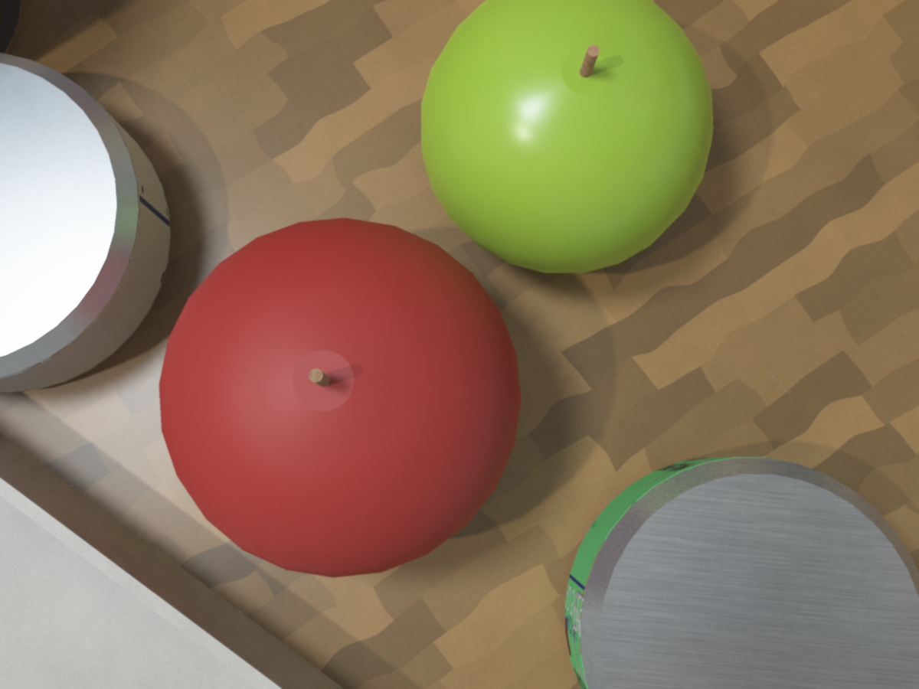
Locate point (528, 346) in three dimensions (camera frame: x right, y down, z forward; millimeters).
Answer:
(20, 1, 251)

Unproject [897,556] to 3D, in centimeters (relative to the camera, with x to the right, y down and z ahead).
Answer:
(10.4, 5.0, 21.1)

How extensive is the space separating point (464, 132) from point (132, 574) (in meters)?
0.129

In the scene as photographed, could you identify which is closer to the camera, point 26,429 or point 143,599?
point 143,599

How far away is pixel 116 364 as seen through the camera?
0.812 ft

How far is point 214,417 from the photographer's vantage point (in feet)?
0.577

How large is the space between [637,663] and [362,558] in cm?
7.1

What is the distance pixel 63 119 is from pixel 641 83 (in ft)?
0.461

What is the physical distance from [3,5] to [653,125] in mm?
183

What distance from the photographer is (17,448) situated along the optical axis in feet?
0.794

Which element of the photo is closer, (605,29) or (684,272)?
(605,29)

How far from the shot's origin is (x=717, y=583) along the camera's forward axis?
20.9 centimetres

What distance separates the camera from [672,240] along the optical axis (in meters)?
0.256

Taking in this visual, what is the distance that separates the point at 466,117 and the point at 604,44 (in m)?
0.034

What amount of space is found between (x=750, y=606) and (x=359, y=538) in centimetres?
9.6

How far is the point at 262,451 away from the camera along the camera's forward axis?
17.2cm

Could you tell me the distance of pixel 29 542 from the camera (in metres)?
0.238

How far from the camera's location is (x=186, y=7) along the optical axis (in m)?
0.262

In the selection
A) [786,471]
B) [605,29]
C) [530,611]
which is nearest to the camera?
[605,29]

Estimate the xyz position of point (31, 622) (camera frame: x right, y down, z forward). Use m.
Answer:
(-0.114, 0.074, 0.235)

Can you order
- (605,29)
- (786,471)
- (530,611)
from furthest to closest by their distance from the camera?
(530,611)
(786,471)
(605,29)

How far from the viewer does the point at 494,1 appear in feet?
0.677

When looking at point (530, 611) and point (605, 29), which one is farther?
point (530, 611)
